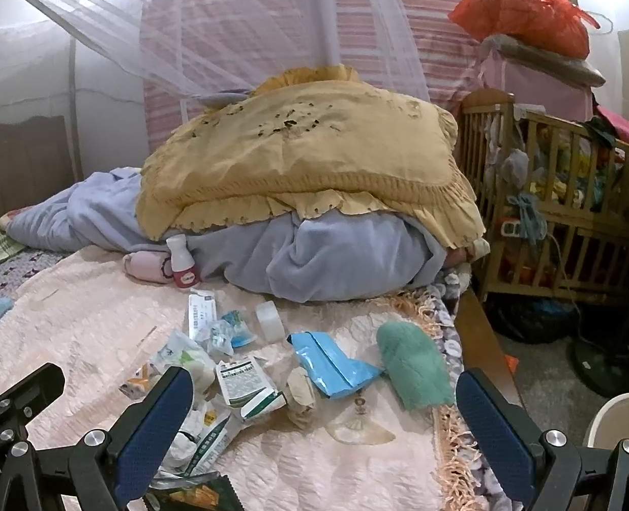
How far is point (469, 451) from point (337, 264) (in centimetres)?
28.4

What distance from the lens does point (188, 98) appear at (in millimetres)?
609

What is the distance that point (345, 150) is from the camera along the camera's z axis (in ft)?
1.536

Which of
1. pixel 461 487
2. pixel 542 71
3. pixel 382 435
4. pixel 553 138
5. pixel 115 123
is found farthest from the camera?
pixel 115 123

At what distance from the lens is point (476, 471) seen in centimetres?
19.9

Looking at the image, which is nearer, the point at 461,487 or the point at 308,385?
the point at 461,487

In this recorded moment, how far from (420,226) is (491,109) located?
0.765m

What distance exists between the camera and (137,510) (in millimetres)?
182

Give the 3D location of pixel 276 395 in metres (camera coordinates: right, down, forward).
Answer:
(-0.037, 0.136, 0.282)

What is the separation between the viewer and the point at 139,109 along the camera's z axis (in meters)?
1.528

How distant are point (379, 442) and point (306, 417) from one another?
3.15 inches

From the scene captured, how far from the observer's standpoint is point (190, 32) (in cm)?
49.5

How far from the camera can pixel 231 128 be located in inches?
22.88

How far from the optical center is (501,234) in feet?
2.761

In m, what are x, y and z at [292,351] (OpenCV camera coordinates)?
(-0.030, 0.128, 0.407)

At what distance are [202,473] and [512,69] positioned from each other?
4.556ft

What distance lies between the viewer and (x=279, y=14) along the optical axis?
46.8cm

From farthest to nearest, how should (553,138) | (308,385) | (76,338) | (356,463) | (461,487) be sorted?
(553,138)
(76,338)
(308,385)
(356,463)
(461,487)

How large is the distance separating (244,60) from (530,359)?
4.124 ft

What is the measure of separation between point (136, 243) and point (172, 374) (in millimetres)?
667

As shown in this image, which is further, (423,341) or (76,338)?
(76,338)

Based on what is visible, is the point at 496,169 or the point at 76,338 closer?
the point at 76,338

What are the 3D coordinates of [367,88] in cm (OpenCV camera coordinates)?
(10.3, -33.7, 56.2)
